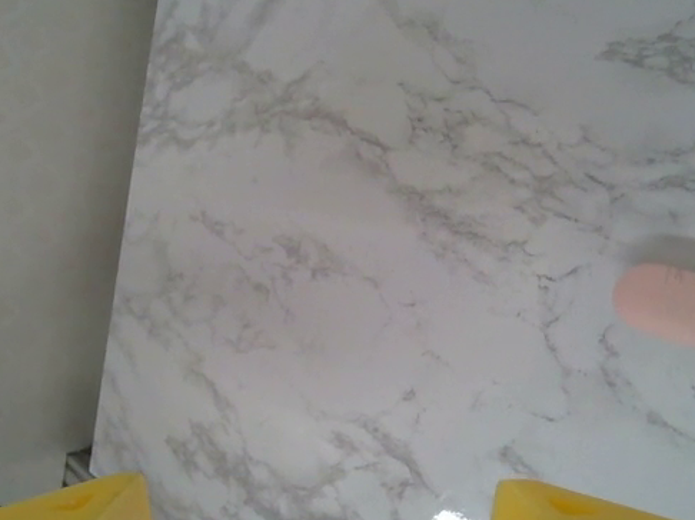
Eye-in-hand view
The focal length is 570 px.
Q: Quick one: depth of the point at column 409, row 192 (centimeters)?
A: 46cm
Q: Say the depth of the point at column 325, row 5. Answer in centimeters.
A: 53cm
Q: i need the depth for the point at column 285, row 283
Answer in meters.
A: 0.53m
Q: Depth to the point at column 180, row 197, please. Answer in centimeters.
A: 65cm
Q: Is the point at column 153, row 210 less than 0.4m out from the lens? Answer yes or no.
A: no
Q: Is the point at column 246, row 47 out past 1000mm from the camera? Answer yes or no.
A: no
